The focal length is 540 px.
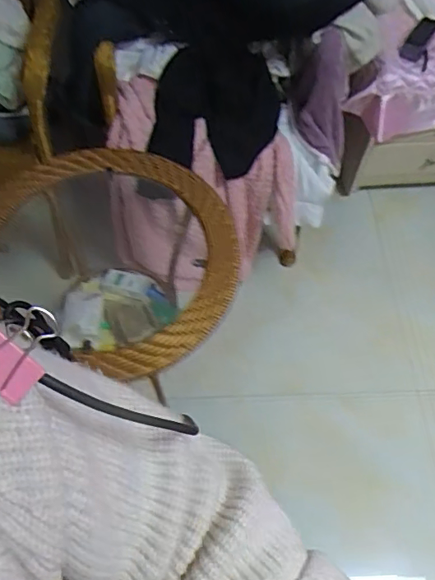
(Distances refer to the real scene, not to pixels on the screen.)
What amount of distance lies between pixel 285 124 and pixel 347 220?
655 millimetres

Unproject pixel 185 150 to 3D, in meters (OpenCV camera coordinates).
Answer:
(-0.094, -0.402, 1.574)

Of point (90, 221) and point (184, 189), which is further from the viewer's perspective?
point (90, 221)

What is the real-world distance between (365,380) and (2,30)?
4.649 feet

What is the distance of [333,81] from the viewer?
4.453 feet

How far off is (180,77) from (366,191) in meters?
0.877

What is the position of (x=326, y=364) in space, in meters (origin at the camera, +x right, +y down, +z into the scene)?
(0.347, 0.237, 1.720)

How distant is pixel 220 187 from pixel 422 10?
0.780 m

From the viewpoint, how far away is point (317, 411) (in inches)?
64.05

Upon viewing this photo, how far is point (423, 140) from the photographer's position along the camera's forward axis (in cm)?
176.4

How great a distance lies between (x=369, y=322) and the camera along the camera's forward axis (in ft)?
6.053

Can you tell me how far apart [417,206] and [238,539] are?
1.916 m

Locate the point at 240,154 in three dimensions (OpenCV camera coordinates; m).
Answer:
(0.067, -0.401, 1.625)

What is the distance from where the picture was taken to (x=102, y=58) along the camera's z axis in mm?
1288

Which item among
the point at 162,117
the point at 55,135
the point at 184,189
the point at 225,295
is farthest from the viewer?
the point at 55,135

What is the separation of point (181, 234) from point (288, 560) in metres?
1.269

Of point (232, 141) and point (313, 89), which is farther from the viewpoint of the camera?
point (232, 141)

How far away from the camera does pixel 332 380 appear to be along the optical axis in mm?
1669

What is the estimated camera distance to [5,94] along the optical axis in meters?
1.420

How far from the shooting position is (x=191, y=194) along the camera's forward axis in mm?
1222

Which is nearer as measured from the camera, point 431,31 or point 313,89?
point 313,89

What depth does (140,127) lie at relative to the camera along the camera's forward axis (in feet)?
4.542

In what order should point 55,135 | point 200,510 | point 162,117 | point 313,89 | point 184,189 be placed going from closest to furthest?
1. point 200,510
2. point 184,189
3. point 313,89
4. point 162,117
5. point 55,135
